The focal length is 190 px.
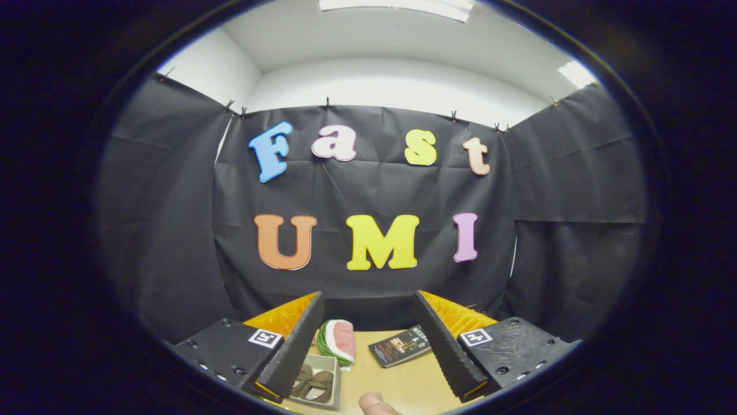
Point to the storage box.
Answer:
(316, 380)

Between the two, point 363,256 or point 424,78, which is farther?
point 424,78

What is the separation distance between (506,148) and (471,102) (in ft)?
1.762

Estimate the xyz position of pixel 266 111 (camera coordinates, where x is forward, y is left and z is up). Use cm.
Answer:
(84.5, 67.0, 70.8)

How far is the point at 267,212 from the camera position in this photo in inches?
33.25

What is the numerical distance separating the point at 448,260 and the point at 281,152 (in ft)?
3.740

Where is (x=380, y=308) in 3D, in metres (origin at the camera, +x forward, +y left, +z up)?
(0.840, -0.034, -0.580)

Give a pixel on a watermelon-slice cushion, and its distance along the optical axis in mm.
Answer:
[339, 341], 518 mm

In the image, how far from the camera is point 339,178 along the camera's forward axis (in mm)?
915

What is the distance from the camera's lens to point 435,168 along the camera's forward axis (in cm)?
100.4

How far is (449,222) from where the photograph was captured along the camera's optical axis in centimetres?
97.6

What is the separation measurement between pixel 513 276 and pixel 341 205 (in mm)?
1226

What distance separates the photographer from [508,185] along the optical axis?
1.001 meters

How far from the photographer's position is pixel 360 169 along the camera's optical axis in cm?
93.4

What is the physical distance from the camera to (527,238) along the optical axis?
85.2cm

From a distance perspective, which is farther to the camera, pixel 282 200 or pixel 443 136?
pixel 443 136

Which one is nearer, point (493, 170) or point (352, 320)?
point (352, 320)

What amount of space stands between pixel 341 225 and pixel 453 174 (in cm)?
71.6

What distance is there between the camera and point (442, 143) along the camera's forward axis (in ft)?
3.372
